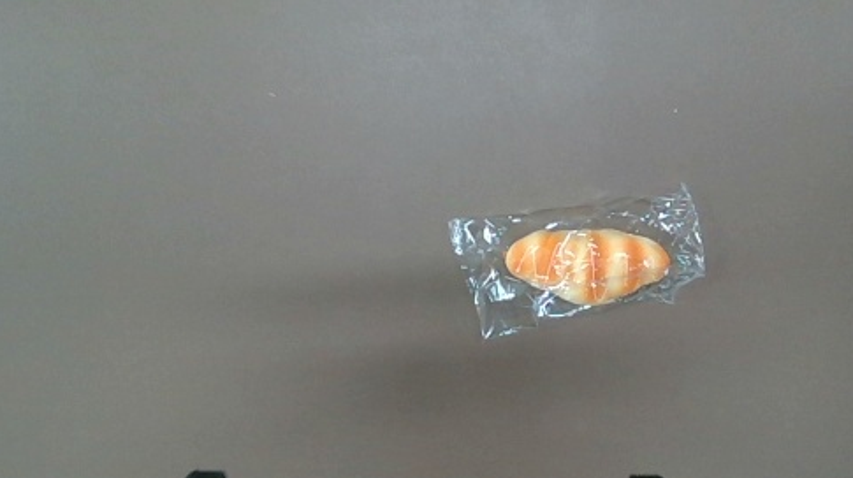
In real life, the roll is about 13.1 centimeters long.
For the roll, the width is 6.1 centimeters.
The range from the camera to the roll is 53.8 centimeters.
